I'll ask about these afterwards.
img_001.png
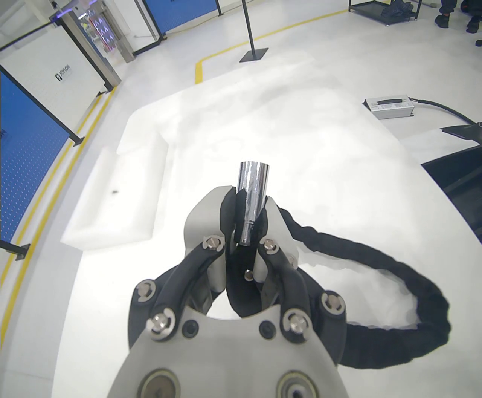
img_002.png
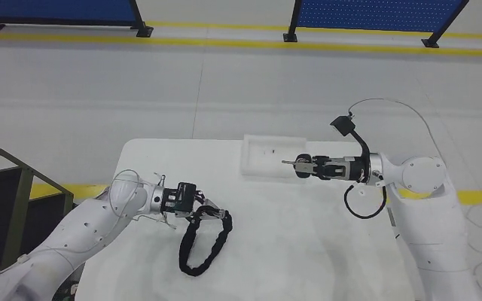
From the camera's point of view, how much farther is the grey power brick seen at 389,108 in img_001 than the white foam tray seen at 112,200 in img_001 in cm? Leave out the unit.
63.7

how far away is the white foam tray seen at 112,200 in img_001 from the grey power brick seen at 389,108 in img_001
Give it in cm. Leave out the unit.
147.4

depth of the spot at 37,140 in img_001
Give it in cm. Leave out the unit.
176.8

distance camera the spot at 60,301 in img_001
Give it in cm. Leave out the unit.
104.1

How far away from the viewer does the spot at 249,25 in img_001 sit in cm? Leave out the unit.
180.5

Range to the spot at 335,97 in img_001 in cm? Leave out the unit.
36.3

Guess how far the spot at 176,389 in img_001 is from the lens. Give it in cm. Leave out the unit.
4.6

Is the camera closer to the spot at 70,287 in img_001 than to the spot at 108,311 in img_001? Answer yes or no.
no

